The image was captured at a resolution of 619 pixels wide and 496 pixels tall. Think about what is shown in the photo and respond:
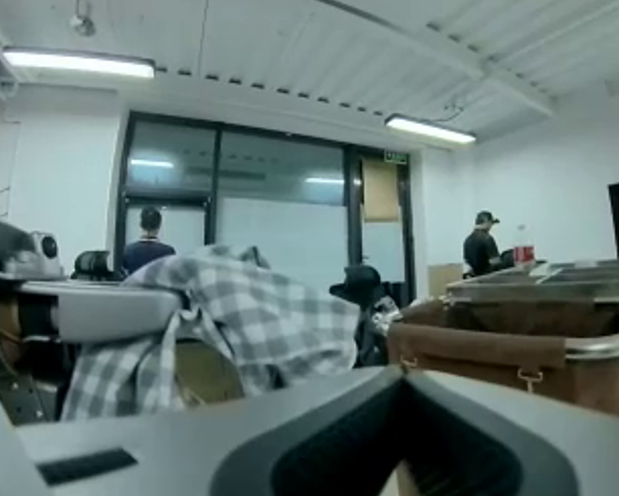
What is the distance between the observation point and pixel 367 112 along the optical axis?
3.38 m

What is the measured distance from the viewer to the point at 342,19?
66.72 inches

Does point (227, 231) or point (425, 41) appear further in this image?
point (227, 231)

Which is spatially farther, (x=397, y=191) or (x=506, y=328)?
(x=397, y=191)

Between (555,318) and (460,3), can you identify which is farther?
(460,3)

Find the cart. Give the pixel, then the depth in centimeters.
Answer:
[539,355], 27.9 centimeters

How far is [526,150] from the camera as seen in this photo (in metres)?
2.88

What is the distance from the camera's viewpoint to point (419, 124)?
2.61 m

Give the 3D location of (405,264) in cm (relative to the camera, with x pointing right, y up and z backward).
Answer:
(125.5, -23.4, -393.5)

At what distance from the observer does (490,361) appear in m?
0.33

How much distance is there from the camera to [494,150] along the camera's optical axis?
333.1cm

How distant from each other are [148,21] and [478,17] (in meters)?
2.50

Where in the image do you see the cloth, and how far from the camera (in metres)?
[237,304], 0.199 metres

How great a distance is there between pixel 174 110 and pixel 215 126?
0.46 m

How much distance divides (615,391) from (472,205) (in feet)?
13.01

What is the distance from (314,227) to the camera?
3.61m

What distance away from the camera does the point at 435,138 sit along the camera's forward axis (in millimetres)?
3505

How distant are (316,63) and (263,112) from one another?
2.750 ft

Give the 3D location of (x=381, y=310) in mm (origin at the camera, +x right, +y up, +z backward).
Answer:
(440, -406, -1906)
